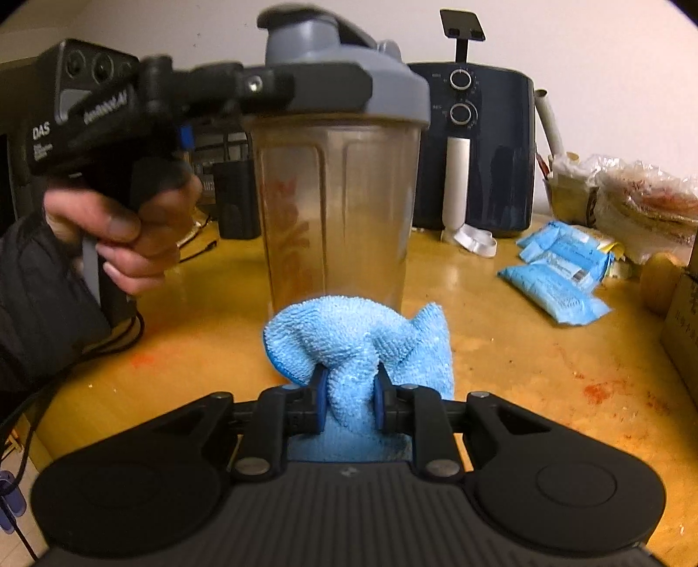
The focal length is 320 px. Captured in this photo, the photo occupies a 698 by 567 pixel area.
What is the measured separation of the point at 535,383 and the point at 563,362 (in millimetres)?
44

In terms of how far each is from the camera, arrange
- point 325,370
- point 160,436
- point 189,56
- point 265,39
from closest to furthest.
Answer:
point 160,436 < point 325,370 < point 265,39 < point 189,56

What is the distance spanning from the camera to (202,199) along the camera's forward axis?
59.7 cm

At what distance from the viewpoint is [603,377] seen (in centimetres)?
19.1

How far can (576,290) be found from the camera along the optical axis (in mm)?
275

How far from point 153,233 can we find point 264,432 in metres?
0.15

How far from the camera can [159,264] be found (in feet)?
0.59

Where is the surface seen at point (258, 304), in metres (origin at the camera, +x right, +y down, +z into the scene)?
(-0.086, 0.009, 0.313)

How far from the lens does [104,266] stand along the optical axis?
0.541 ft

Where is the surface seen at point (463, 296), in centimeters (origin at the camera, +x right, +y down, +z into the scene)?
(12.1, 0.2, 31.9)

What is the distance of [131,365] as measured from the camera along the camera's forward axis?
217 millimetres

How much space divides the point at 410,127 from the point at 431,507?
13.8 cm

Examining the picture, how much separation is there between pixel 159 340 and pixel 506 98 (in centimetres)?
56.6

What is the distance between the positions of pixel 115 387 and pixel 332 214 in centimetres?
20.3

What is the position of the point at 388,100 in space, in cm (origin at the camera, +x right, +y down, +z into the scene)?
(1.6, -7.6, 11.1)

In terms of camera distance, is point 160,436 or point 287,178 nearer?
point 160,436

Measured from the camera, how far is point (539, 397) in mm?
184

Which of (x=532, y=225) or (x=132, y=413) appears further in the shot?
(x=532, y=225)

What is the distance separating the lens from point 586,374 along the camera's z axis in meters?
0.20

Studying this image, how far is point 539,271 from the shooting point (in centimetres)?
31.4

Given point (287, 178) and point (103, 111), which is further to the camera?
point (287, 178)

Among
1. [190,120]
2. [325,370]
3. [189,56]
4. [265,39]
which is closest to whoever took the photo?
[190,120]

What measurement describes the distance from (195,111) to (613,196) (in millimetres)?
519
